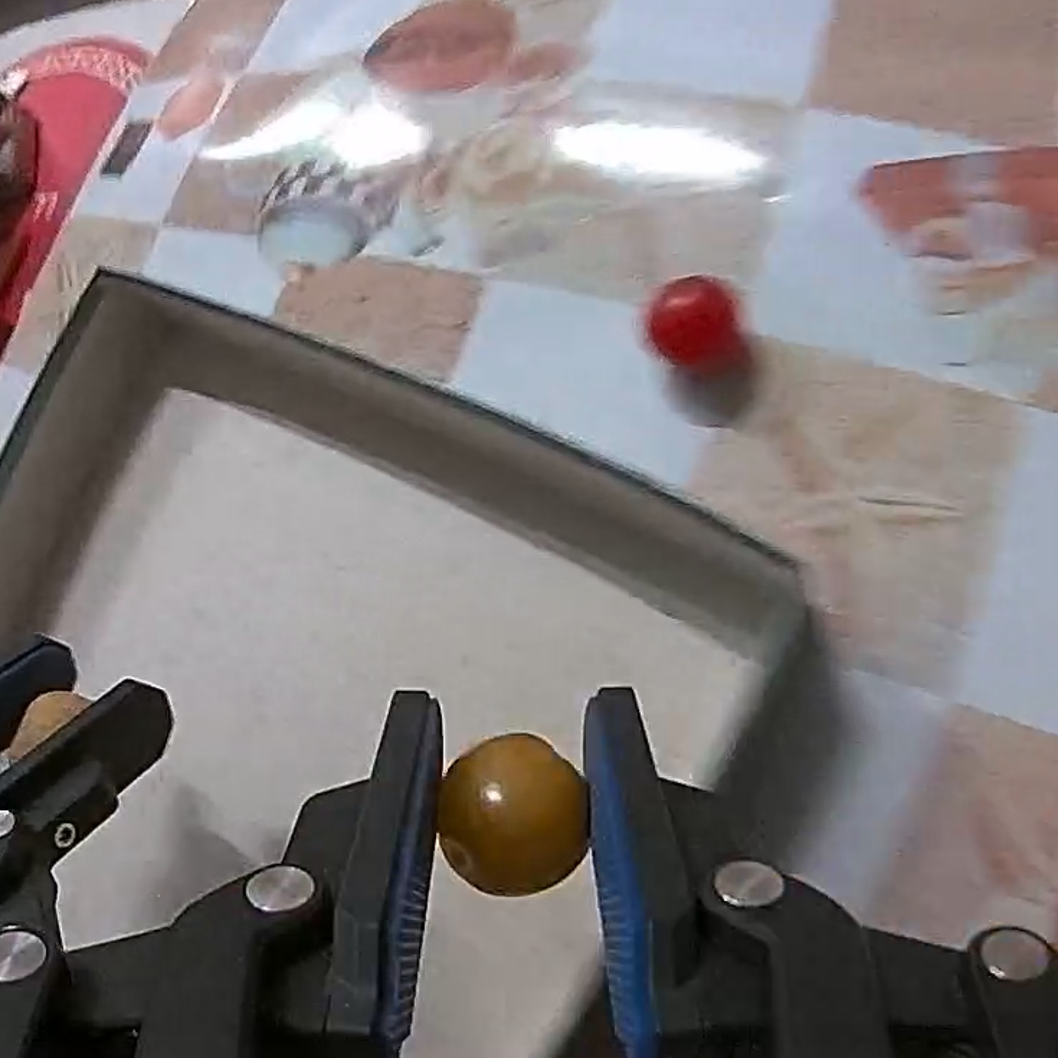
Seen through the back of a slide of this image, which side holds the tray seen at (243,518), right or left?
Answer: Right.
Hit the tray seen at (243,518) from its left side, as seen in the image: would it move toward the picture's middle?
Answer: Yes.
